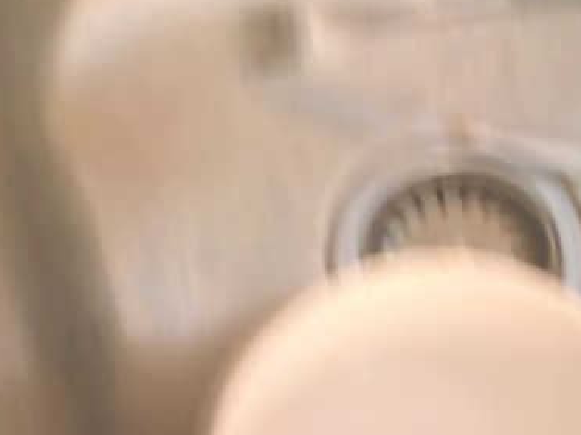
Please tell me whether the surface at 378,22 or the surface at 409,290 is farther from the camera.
The surface at 378,22.
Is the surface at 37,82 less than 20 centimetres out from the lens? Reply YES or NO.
NO.
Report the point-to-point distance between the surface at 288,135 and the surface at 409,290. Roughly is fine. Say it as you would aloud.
Twelve centimetres.
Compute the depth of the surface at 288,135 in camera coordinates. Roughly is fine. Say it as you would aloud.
Forty-three centimetres.
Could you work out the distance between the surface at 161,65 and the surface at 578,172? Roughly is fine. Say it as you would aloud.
Twenty centimetres.
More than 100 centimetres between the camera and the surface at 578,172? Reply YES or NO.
NO.
